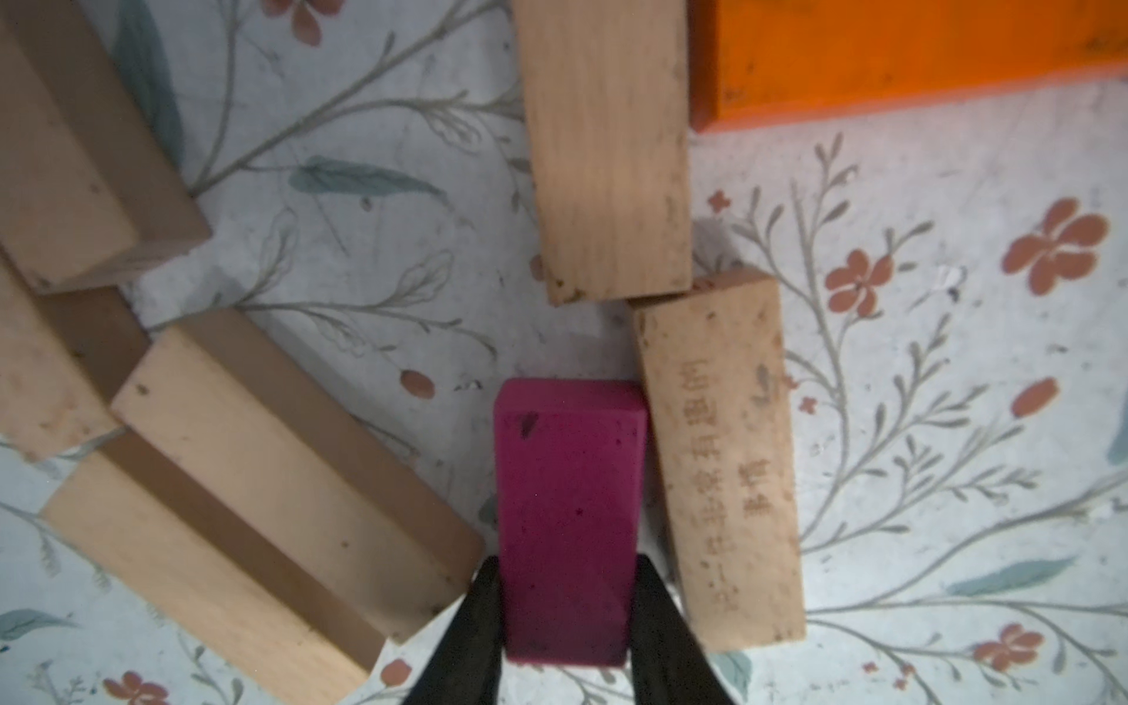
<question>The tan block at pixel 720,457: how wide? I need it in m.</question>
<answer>0.025 metres</answer>
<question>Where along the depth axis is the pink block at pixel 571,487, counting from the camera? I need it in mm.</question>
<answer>74 millimetres</answer>
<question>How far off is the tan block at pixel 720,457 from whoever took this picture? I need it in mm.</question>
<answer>74 millimetres</answer>
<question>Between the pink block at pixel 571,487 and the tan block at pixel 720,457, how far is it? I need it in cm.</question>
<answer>2.8 centimetres</answer>
